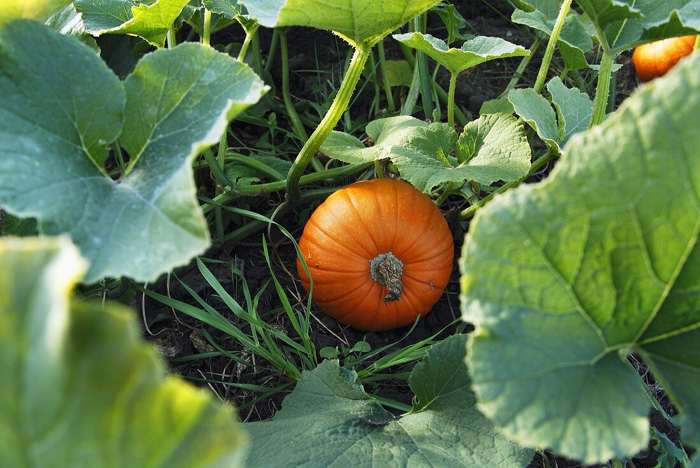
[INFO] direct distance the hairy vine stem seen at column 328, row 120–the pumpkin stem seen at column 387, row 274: 8.4 inches
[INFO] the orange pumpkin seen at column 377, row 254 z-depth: 47.6 inches
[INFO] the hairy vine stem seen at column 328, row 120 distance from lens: 44.2 inches
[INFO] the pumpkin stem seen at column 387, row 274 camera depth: 47.2 inches
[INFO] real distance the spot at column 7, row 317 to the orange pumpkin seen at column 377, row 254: 22.5 inches
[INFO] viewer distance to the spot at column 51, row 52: 37.1 inches
